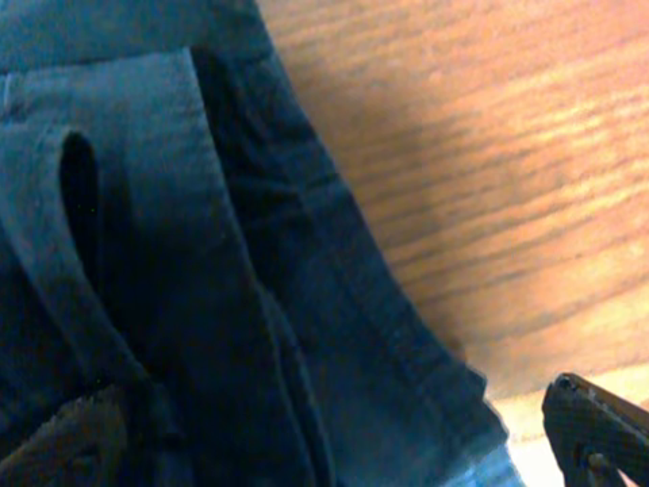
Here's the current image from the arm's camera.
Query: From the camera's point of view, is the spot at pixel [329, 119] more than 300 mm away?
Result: No.
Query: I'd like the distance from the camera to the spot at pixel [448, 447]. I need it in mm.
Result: 124 mm.
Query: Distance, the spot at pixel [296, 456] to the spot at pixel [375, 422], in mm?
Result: 24 mm.
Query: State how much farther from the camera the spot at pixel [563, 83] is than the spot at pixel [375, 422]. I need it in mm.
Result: 23 mm.
